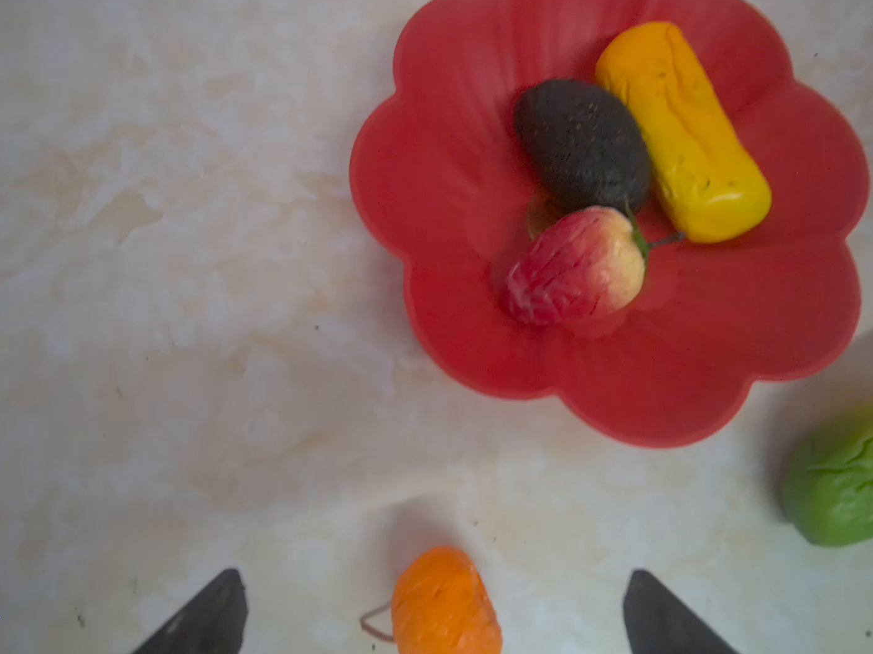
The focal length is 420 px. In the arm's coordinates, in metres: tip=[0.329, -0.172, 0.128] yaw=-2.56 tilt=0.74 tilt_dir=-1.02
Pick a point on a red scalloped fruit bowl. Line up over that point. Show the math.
Red scalloped fruit bowl: pixel (743, 311)
Where the gripper would land: (420, 533)
Offset right in the picture ≈ 0.169 m
Offset up in the picture ≈ 0.103 m
Picture right, in the arm's axes = (cos(yaw), sin(yaw)) = (cos(-2.56), sin(-2.56)) = (-0.836, -0.549)
Picture up, in the arm's axes = (-sin(yaw), cos(yaw)) = (0.549, -0.836)
Move = offset right * picture right + offset up * picture up = 0.169 * (-0.836, -0.549) + 0.103 * (0.549, -0.836) = (-0.085, -0.179) m
Goal = tip + move = (0.329, -0.172) + (-0.085, -0.179) = (0.244, -0.351) m
Distance to move = sqrt((-0.085)^2 + (-0.179)^2) = 0.198 m
Lined up already (within 0.02 m)? 0.198 >= 0.02, so no
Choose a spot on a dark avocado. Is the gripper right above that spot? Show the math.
Dark avocado: pixel (577, 129)
Where the gripper would land: (420, 533)
Offset right in the picture ≈ 0.079 m
Offset up in the picture ≈ 0.186 m
Picture right, in the arm's axes = (cos(yaw), sin(yaw)) = (cos(-2.56), sin(-2.56)) = (-0.836, -0.549)
Picture up, in the arm's axes = (-sin(yaw), cos(yaw)) = (0.549, -0.836)
Move = offset right * picture right + offset up * picture up = 0.079 * (-0.836, -0.549) + 0.186 * (0.549, -0.836) = (0.036, -0.199) m
Goal = tip + move = (0.329, -0.172) + (0.036, -0.199) = (0.365, -0.371) m
Distance to move = sqrt(0.036^2 + (-0.199)^2) = 0.202 m
Lined up (within 0.02 m)? 0.202 >= 0.02, so no
